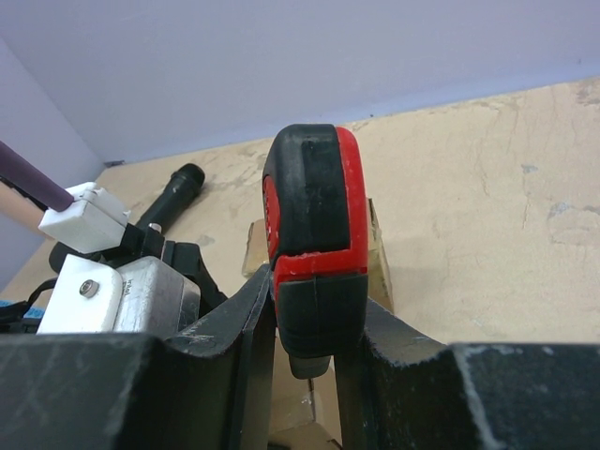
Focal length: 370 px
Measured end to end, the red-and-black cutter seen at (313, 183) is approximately 0.05 meters.
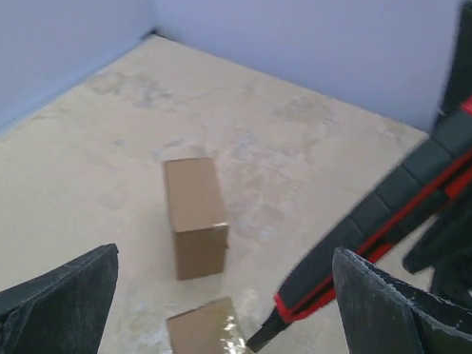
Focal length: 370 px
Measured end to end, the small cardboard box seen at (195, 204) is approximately 0.15 meters.
